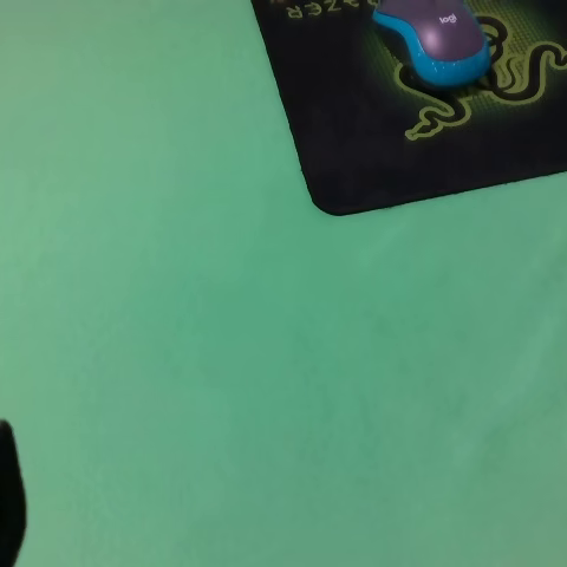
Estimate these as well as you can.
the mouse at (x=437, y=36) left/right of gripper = Right.
